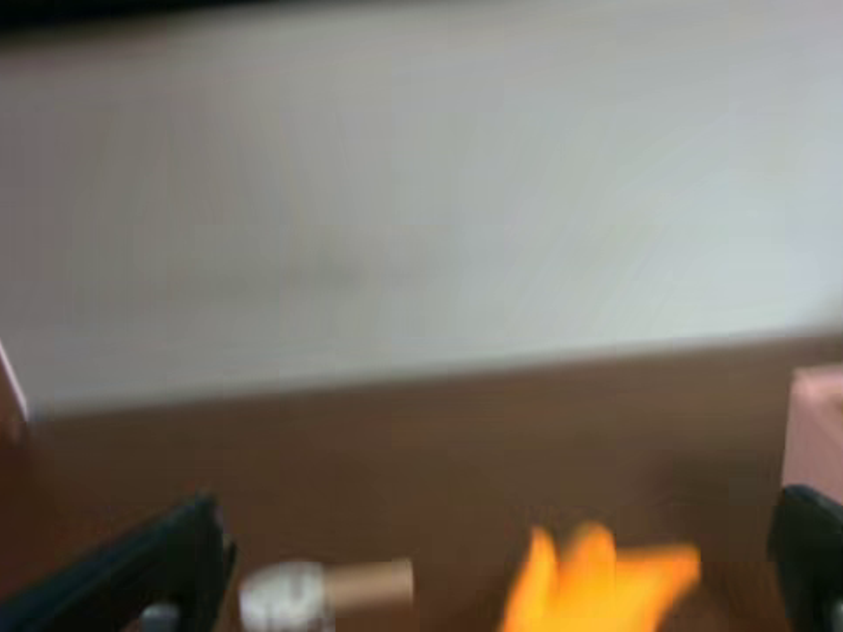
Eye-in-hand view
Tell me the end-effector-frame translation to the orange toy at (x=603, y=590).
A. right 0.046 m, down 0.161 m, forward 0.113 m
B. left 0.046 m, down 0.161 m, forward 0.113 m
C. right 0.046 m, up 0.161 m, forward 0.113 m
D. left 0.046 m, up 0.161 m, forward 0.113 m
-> A
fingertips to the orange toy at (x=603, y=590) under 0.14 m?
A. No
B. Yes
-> A
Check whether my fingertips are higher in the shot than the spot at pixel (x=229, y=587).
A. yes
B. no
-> A
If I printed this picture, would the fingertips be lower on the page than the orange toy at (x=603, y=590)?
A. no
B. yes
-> A
